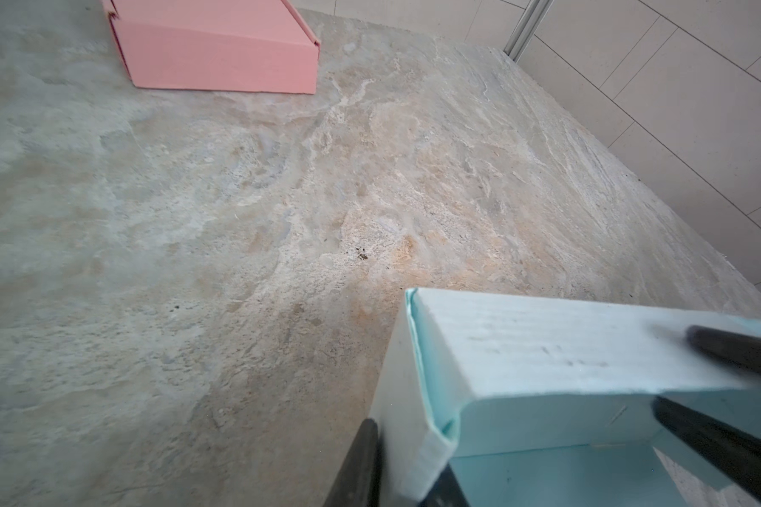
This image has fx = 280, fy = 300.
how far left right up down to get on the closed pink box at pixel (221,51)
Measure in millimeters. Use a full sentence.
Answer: The horizontal and vertical correction to target the closed pink box at pixel (221,51) is 137 millimeters left and 132 millimeters up.
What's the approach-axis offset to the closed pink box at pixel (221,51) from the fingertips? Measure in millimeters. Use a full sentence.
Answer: The gripper's remaining advance to be level with the closed pink box at pixel (221,51) is 222 millimeters.
